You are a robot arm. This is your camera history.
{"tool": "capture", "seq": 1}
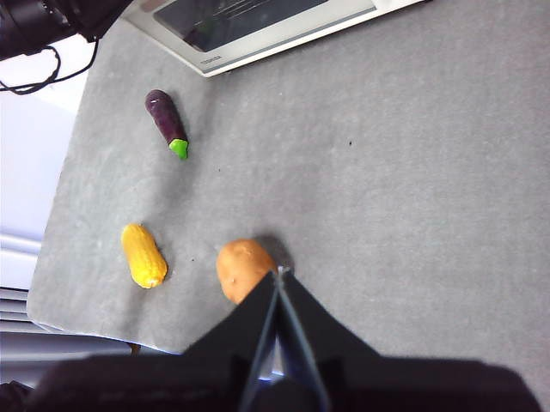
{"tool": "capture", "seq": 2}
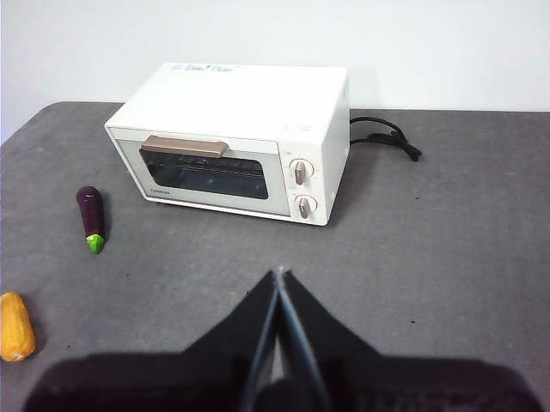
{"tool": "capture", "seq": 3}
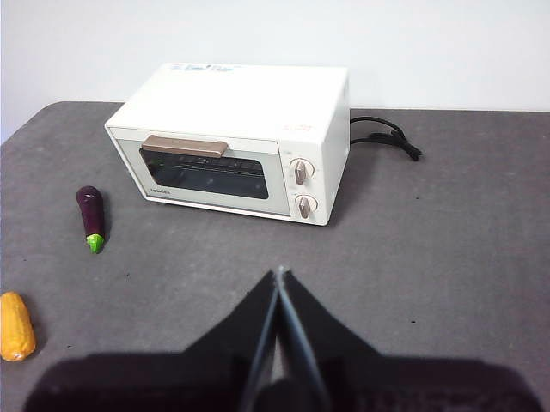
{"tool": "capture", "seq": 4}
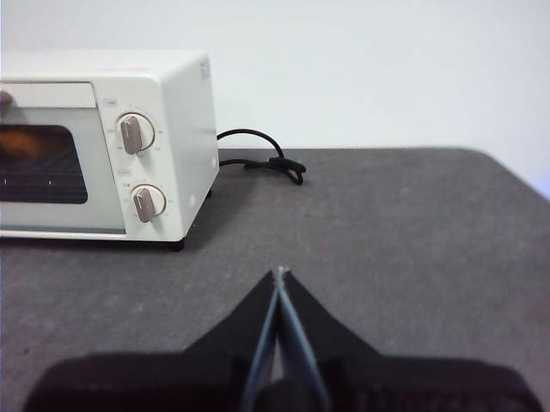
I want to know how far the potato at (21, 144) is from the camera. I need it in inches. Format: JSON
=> {"answer_in": 15.5}
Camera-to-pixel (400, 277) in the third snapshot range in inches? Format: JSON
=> {"answer_in": 23.7}
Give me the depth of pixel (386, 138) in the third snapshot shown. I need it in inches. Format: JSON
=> {"answer_in": 32.2}
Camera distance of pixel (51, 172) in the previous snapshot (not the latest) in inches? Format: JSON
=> {"answer_in": 35.0}
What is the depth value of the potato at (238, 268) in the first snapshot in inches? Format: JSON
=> {"answer_in": 16.7}
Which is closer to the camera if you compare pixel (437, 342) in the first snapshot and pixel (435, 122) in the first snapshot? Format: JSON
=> {"answer": "pixel (437, 342) in the first snapshot"}
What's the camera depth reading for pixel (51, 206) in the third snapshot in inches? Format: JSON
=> {"answer_in": 31.9}
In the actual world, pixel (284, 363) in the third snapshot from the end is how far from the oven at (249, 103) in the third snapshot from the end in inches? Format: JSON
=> {"answer_in": 21.3}
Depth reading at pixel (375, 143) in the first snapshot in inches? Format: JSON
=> {"answer_in": 16.7}
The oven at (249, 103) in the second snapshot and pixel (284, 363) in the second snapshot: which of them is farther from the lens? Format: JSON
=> {"answer": "oven at (249, 103) in the second snapshot"}
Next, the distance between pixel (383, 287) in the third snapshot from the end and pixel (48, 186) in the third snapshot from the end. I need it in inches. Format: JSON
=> {"answer_in": 29.1}
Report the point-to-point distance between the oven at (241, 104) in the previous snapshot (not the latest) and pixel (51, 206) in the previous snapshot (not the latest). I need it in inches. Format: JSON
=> {"answer_in": 19.2}
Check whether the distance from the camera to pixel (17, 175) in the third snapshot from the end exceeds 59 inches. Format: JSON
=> {"answer": false}
